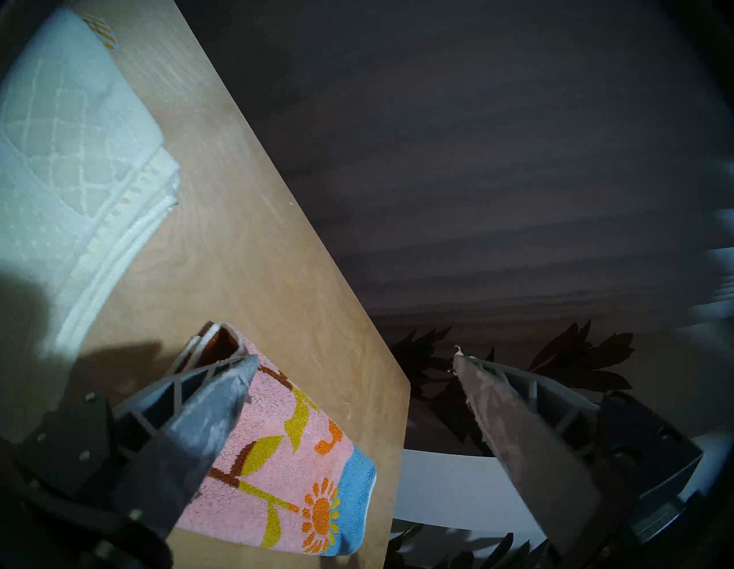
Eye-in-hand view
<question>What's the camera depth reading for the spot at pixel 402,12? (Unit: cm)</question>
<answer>About 52.5 centimeters.</answer>
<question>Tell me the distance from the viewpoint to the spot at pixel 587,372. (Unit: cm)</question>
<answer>The spot at pixel 587,372 sits about 97.0 centimeters away.</answer>
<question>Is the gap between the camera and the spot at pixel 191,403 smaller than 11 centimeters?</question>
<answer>yes</answer>
